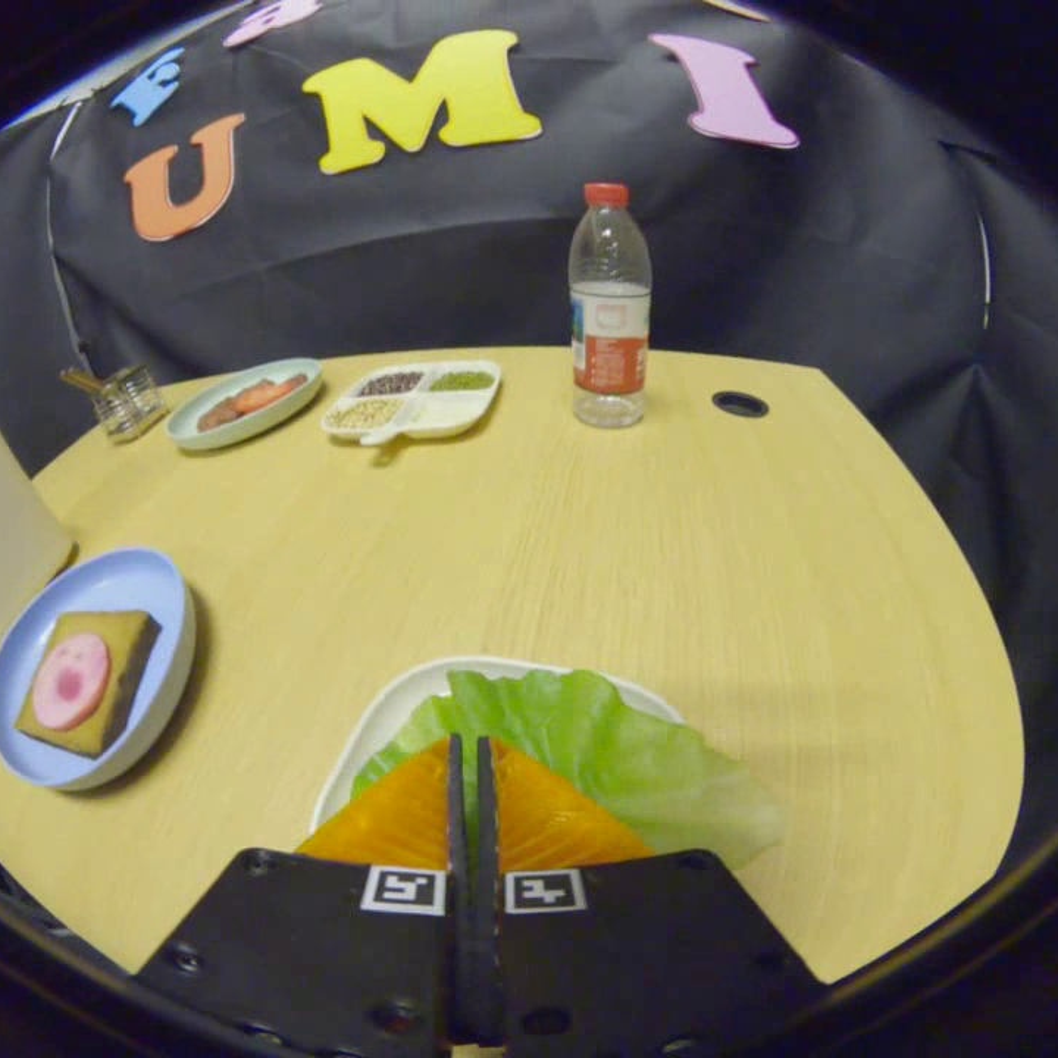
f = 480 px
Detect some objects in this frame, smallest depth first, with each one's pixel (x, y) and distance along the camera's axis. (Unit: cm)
1. white plate: [388, 711]; 19.7 cm
2. clear plastic bottle: [610, 279]; 28.5 cm
3. white divided tray: [401, 398]; 43.4 cm
4. white plate: [181, 423]; 48.8 cm
5. glass jar: [128, 403]; 49.5 cm

